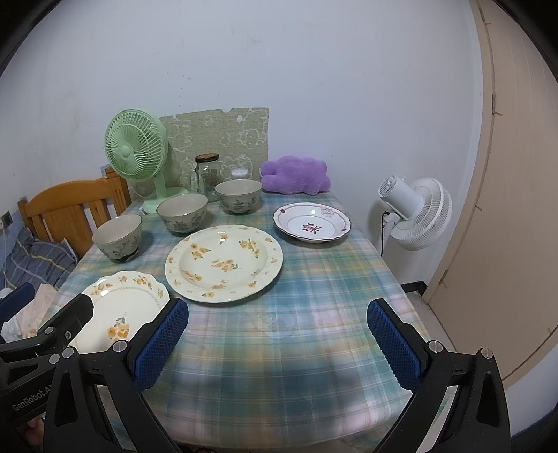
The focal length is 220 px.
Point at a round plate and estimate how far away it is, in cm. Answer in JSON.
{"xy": [225, 263], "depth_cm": 38.3}
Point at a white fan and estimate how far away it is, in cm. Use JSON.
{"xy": [421, 205], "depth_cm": 61.2}
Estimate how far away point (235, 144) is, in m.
0.659
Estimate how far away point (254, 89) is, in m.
0.560
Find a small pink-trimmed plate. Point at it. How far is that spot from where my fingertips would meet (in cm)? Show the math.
Where the fingertips would meet: at (279, 297), depth ≈ 12.9 cm
Small pink-trimmed plate: at (310, 222), depth ≈ 51.2 cm
Ahead = object depth − fingertip depth = 51.2 − 12.9 = 38.3 cm
Right of the fingertips ≈ 7.9 cm
Down from the fingertips ≈ -7.6 cm
Straight-line distance = √(ahead² + right² + down²) = √(38.3² + 7.9² + (-7.6)²) = 39.8 cm
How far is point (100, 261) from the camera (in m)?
0.370
